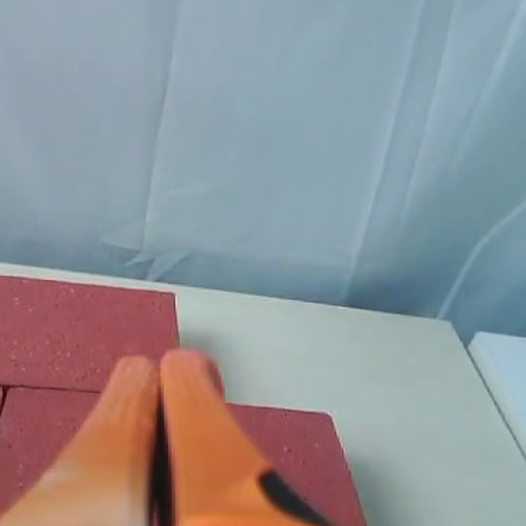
The distance from the fingertips to the bricks is 44 centimeters.
